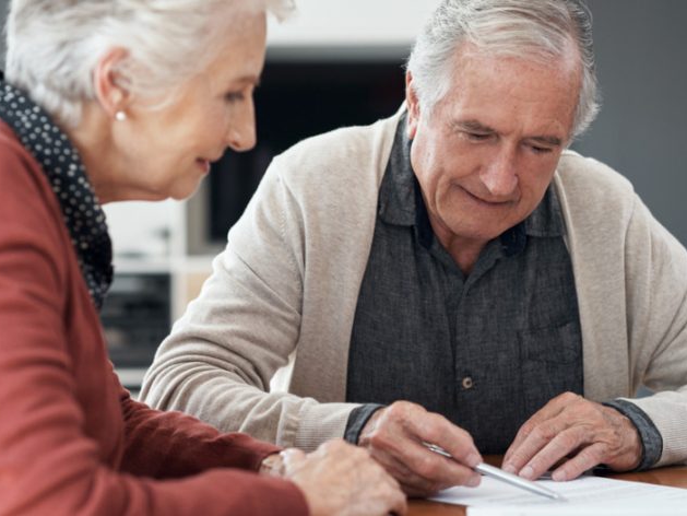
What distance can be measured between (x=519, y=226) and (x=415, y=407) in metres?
0.52

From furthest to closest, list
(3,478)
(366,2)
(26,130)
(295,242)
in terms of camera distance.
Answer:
(366,2) → (295,242) → (26,130) → (3,478)

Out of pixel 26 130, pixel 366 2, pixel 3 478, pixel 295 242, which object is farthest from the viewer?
pixel 366 2

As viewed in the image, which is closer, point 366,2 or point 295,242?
point 295,242

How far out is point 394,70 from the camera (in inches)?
195

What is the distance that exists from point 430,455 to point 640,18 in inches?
154

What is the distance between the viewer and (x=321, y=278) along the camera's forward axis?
1.70 m

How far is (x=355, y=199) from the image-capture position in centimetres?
175

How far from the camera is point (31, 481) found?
0.84 metres

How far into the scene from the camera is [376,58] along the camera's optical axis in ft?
16.3

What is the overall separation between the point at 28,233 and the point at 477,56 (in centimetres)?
81

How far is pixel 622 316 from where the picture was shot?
1739 mm

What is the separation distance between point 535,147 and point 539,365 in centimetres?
32

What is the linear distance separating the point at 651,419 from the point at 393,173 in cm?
53

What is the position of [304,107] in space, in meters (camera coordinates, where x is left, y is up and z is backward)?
(0.16, 0.59, -4.97)

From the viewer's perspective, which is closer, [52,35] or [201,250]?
[52,35]

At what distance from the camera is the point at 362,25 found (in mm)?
4837

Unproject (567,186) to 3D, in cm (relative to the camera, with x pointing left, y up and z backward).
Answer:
(-33, 10, -182)

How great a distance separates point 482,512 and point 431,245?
61cm

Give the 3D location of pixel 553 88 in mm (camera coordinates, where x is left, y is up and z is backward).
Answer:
(-263, 213, -1564)

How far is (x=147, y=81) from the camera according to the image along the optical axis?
1033 millimetres

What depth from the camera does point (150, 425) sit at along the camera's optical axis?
132cm

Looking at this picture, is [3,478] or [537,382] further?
[537,382]
